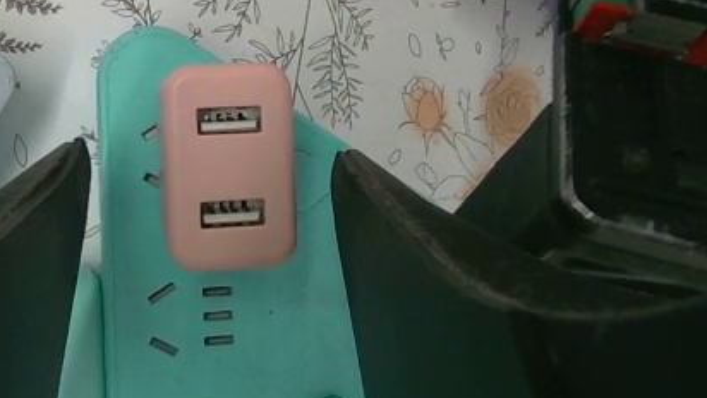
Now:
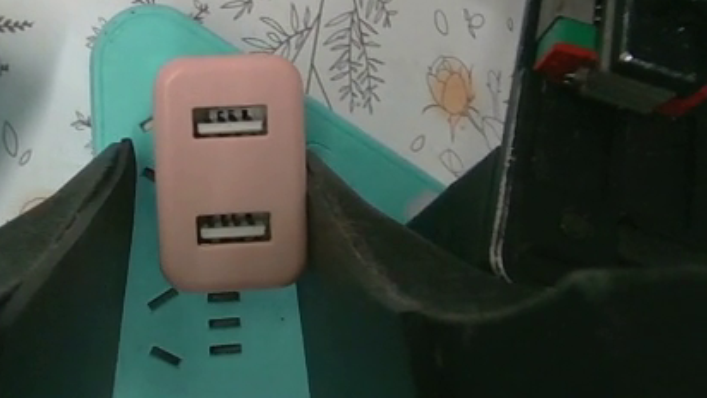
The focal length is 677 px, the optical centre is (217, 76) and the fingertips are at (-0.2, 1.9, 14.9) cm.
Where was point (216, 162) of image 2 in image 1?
[217, 155]
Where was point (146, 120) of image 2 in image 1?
[149, 130]
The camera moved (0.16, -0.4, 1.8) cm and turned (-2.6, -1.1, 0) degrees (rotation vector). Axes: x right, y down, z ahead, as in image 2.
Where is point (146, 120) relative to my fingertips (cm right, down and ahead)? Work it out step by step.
In image 1: (149, 130)
Lens distortion: small
Without the rotation = (149, 130) rotated by (2.6, 1.1, 0) degrees = (162, 99)
Shift in y = 99 - 120 = -21 px
Pixels from centre = 99 - 76 = 23 px
Depth = (focal length * move down - pixels from centre * move ahead) / shift = (677 * (-0.4) - 23 * 1.8) / (-21) = (-270.8 - 41.4) / (-21) = -312.2 / (-21) = 14.9 cm
Right of the camera = (x - centre x) * depth / focal length = (146 - 217) * 14.9 / 677 = -1.6 cm
Down from the camera = (y - centre y) * depth / focal length = (120 - 76) * 14.9 / 677 = 1.0 cm
Offset = (right, down, depth) - fingertips = (-1.6, 1.0, 14.9) - (-0.2, 1.9, 14.9) = (-1.4, -0.9, 0.0) cm
Between the fingers? maybe
